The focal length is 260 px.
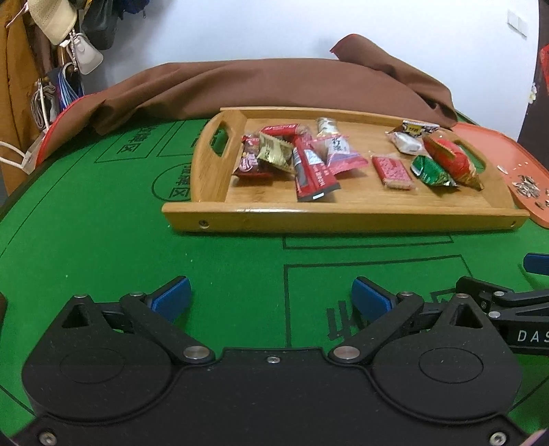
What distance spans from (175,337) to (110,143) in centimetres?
41.2

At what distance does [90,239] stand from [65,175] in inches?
7.32

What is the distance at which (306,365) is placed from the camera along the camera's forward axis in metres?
0.056

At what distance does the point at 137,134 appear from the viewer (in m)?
0.376

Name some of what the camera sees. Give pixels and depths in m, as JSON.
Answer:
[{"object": "gold packet", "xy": [275, 154], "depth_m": 0.236}, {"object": "long red bar", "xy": [312, 172], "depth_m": 0.227}, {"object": "wooden tray", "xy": [343, 214], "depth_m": 0.181}, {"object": "green felt table", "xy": [103, 240], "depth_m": 0.192}]

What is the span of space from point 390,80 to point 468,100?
0.733m

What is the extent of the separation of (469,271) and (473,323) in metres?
0.136

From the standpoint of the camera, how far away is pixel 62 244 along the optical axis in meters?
0.184

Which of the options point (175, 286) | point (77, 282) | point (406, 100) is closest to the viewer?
point (175, 286)

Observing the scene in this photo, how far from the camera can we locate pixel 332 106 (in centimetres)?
39.2

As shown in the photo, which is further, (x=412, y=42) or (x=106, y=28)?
(x=412, y=42)

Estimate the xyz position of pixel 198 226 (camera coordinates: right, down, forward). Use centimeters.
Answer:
(-5.7, 0.8, 19.0)

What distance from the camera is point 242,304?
15.4cm

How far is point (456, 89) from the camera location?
798 millimetres

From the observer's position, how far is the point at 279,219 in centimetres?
18.6

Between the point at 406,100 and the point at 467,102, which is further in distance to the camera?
the point at 467,102

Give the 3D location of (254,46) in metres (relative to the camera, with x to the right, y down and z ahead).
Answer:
(-0.067, -0.602, 0.768)

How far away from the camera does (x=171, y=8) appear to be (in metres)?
0.645
